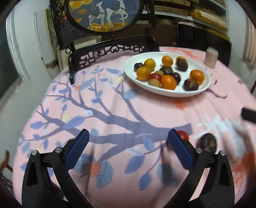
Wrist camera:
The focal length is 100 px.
Input: Farther one, the white oval plate seen at 132,61 or the red cherry tomato seen at 183,135? Return JSON.
Output: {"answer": "white oval plate"}
Input: Given the spot at 108,136 and the spot at 210,101, return the one farther from the camera. Return JSON.
Output: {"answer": "spot at 210,101"}
Input: Determine whether the spot at 95,95 is positioned at a distance of less than 0.6 metres from the camera. Return JSON.
Output: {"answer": true}
Input: Could you figure out which of the spot at 174,174 and the spot at 175,32 is farther away? Return JSON.
Output: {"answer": "spot at 175,32"}
Input: How far apart, point to point, are the red cherry tomato seen at 183,135 and the spot at 84,165 (meters)? Return JSON.
Output: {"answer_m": 0.157}
Input: Find the depth of the spot at 96,126. I need it in meters. Return JSON.
Output: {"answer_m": 0.170}
Input: What's the distance to the spot at 84,165 from the camera position (meters)? Return JSON.
Output: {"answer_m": 0.118}
